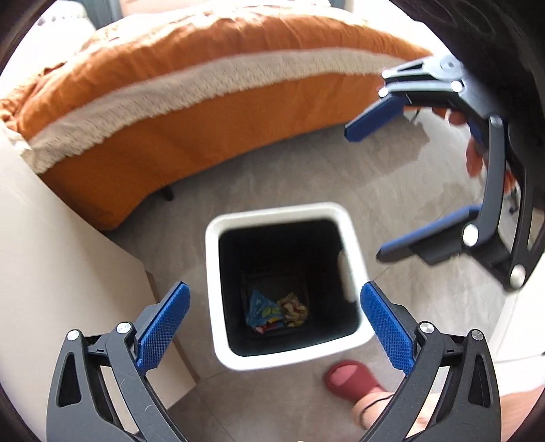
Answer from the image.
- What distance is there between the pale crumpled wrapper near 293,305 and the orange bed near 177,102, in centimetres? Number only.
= 50.3
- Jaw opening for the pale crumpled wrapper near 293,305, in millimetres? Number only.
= 53
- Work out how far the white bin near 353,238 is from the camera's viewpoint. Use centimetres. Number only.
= 28.3
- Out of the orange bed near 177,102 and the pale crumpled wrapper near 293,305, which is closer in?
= orange bed
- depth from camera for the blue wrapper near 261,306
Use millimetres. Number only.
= 443
